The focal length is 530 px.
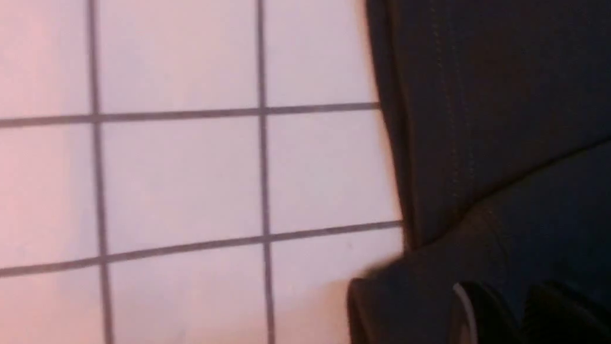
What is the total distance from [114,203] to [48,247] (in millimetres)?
21

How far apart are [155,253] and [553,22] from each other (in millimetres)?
160

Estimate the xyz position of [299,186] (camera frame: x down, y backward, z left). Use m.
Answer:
(0.005, -0.169, 0.002)

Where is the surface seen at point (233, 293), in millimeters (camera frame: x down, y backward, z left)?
(38, -165, 22)

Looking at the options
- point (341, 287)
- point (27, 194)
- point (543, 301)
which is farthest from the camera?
point (341, 287)

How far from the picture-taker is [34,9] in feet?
0.478

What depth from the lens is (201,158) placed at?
0.525ft

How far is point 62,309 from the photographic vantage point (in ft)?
0.496

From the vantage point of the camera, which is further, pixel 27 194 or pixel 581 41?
pixel 581 41

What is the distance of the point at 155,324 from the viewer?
158 mm

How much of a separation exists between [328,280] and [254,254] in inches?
1.05

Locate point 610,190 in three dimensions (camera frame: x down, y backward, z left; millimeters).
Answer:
(7, -203, -116)

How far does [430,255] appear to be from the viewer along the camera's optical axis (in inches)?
7.22

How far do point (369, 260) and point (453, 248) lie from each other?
1.24 inches

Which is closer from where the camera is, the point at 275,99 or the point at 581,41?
the point at 275,99

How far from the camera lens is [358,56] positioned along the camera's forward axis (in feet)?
0.568

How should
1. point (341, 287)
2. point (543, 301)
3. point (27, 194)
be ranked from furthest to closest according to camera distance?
point (341, 287), point (27, 194), point (543, 301)

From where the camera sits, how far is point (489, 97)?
0.189m

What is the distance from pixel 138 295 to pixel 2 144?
2.20 inches

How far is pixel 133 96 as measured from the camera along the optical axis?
0.505ft

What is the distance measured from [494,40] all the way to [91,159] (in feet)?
0.455

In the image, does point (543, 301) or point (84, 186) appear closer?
point (543, 301)

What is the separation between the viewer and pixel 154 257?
0.157 metres
